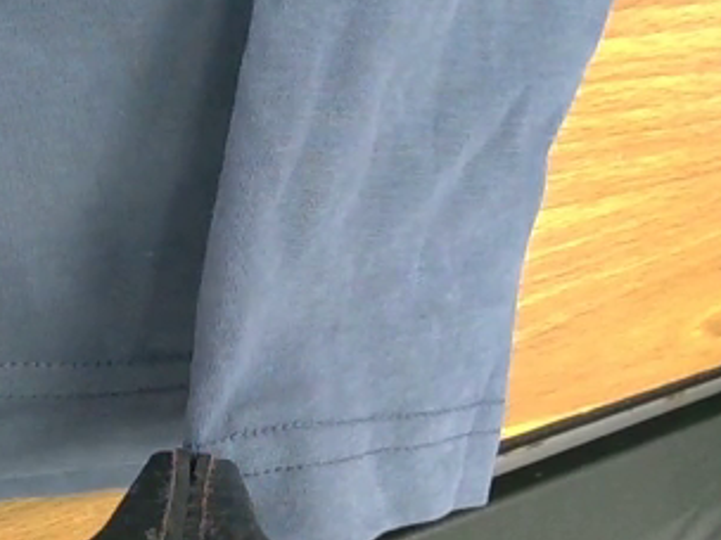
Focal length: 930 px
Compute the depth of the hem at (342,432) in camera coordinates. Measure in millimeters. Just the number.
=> 184
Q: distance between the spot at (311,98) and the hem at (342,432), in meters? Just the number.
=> 0.066
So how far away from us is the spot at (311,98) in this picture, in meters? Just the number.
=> 0.157
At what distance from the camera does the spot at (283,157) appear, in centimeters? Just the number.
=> 15.6
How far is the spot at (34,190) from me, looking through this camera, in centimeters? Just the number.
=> 14.4
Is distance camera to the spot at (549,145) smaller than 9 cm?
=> No
